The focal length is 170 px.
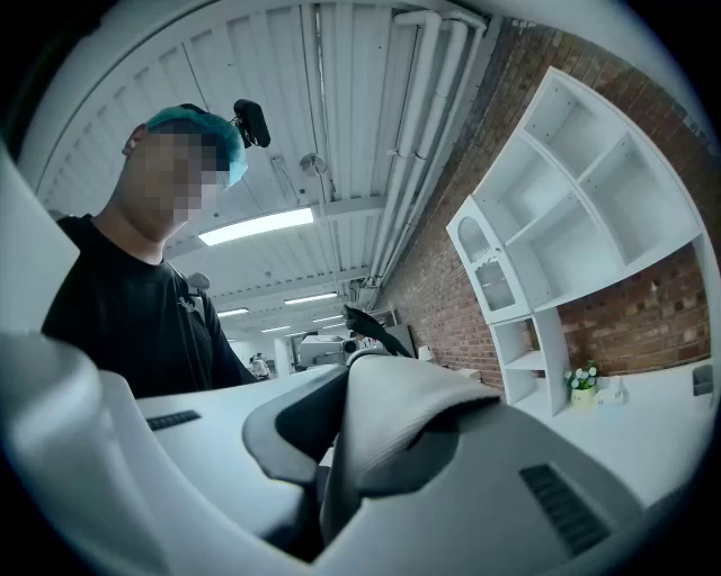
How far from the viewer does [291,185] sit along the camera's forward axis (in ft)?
5.07

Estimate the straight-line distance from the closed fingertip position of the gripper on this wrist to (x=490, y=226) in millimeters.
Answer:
914

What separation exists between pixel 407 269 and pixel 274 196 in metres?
2.10

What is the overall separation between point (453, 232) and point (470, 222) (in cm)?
16.2

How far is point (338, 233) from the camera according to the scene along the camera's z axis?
2.50 meters

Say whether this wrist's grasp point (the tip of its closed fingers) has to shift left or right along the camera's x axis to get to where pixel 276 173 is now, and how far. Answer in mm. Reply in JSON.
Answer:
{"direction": "left", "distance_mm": 783}

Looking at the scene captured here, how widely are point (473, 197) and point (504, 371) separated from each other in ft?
3.15

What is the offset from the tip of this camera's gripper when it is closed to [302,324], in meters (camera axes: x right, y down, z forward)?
(-1.361, 0.948, 3.864)

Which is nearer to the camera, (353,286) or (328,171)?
(328,171)

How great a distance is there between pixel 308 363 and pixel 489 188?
106.8 cm

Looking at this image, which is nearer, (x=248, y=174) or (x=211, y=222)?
(x=248, y=174)

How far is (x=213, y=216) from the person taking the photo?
5.157 feet

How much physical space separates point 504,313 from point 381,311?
3.09m

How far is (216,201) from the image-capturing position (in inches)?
56.14

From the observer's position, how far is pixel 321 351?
23.4 cm

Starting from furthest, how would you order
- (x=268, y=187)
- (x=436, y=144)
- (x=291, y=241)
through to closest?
(x=291, y=241), (x=268, y=187), (x=436, y=144)

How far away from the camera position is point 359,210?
1.87 metres

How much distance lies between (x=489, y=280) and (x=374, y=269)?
7.595 ft

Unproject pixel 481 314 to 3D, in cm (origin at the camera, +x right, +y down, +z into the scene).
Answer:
(102.0, 25.7, 122.5)

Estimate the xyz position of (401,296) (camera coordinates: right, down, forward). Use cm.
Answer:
(80.1, 24.1, 311.6)

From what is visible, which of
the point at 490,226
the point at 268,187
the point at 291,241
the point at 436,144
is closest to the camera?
the point at 490,226

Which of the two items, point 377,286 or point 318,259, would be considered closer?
point 318,259

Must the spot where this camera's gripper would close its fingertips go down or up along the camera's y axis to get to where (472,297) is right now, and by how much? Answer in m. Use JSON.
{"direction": "down", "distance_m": 0.068}

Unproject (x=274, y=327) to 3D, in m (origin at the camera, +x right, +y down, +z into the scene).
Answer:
(-2.127, 1.122, 3.967)

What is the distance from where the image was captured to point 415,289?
247.2 cm

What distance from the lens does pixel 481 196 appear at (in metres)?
0.73

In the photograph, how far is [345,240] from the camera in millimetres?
2696
